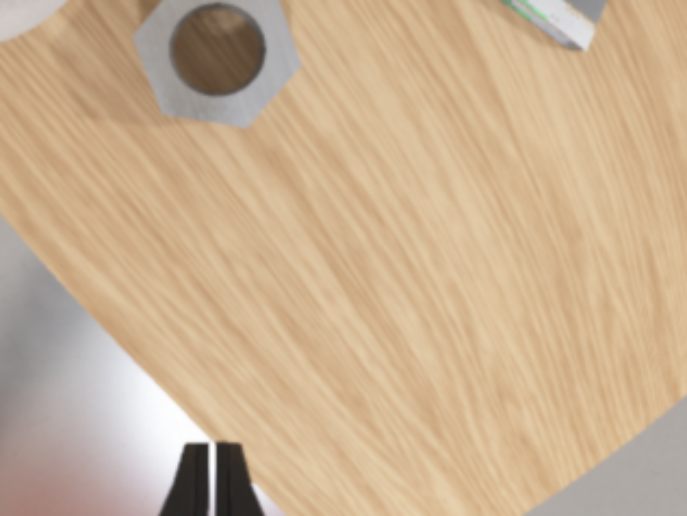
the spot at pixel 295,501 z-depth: 220 mm
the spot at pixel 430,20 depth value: 166 mm
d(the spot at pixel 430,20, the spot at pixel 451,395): 136 mm
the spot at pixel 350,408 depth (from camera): 208 mm
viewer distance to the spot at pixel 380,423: 214 mm
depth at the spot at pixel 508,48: 175 mm
